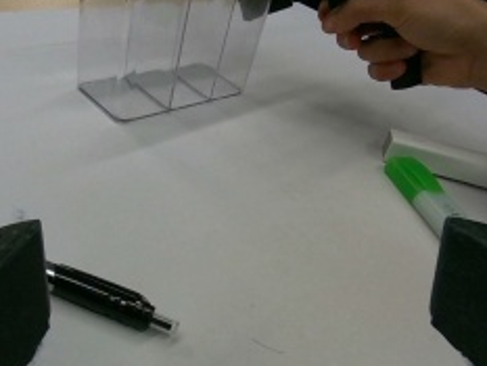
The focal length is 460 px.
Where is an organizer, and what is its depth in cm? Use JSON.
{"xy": [176, 11], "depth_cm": 27.6}
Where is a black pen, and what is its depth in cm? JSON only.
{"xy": [111, 300], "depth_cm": 18.8}
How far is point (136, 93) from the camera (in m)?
0.296
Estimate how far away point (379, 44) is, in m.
0.338
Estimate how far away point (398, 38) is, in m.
0.333
